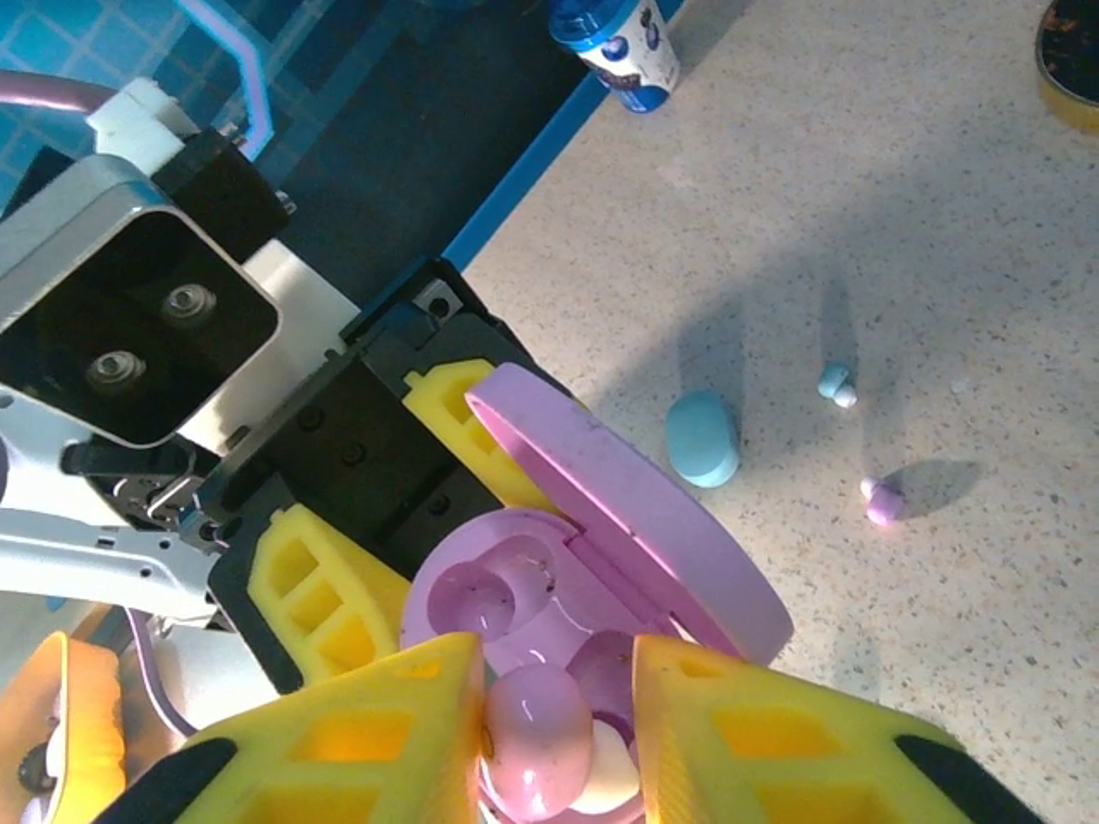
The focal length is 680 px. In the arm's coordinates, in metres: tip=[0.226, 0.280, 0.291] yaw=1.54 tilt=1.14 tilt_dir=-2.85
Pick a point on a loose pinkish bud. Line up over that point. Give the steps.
Loose pinkish bud: pixel (885, 502)
Spot straight below the gripper: (561, 668)
Error right in the picture ≈ 0.018 m
Error up in the picture ≈ 0.127 m
Picture right, in the arm's axes = (cos(yaw), sin(yaw)) = (cos(1.54), sin(1.54)) = (0.031, 1.000)
Picture up, in the arm's axes = (-sin(yaw), cos(yaw)) = (-1.000, 0.031)
Move = error right × picture right + error up × picture up = 0.018 × (0.031, 1.000) + 0.127 × (-1.000, 0.031) = (-0.126, 0.022) m
Goal = tip + move = (0.226, 0.280) + (-0.126, 0.022) = (0.100, 0.302) m
Distance to move = √((-0.126)² + 0.022²) = 0.128 m
Already lined up (within 0.02 m)? 0.128 ≥ 0.02, so no
